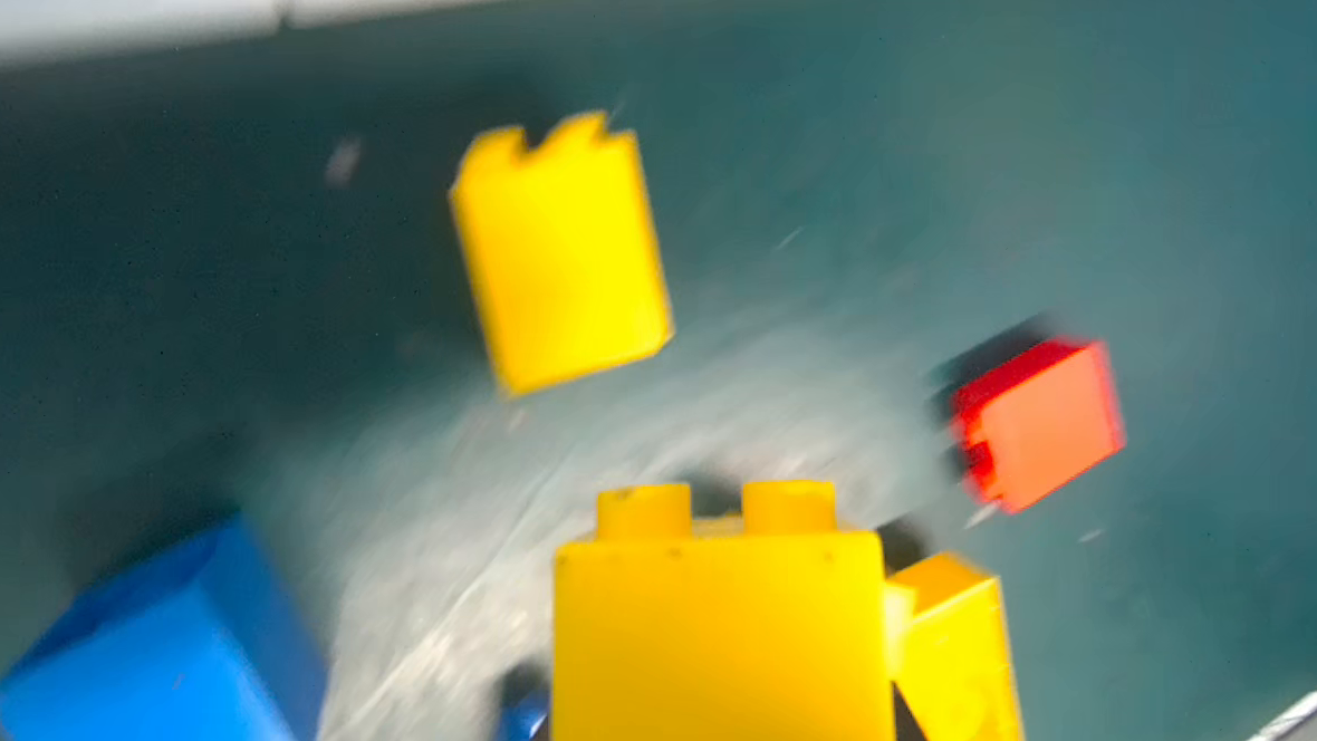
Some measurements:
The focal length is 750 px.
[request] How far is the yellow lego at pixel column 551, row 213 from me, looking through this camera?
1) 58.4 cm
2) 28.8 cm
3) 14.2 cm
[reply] 3) 14.2 cm
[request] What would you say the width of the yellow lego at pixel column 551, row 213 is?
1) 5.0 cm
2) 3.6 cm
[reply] 2) 3.6 cm
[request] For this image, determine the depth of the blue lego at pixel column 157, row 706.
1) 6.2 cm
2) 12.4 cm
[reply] 2) 12.4 cm
